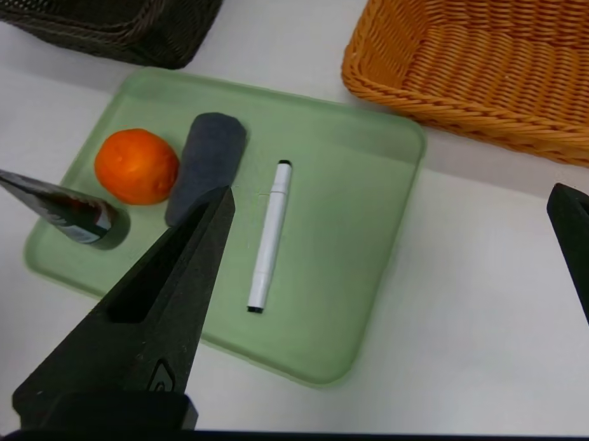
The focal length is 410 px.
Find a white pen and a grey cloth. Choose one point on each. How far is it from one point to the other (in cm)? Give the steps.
White pen: at (276, 210), depth: about 39.6 cm
Grey cloth: at (216, 140), depth: about 40.0 cm
Offset in the image plane: about 9.0 cm
Depth offset = 40.0 - 39.6 = 0.4 cm
Total distance = sqrt(offset in the image plane^2 + depth offset^2) = sqrt(9.0^2 + 0.4^2) = 9.0 cm
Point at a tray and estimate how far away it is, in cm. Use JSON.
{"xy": [352, 148], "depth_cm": 42.3}
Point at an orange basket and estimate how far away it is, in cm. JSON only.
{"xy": [581, 73], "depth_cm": 40.7}
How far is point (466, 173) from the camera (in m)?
0.396
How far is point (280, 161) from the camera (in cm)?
41.6
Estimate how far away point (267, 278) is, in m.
0.377
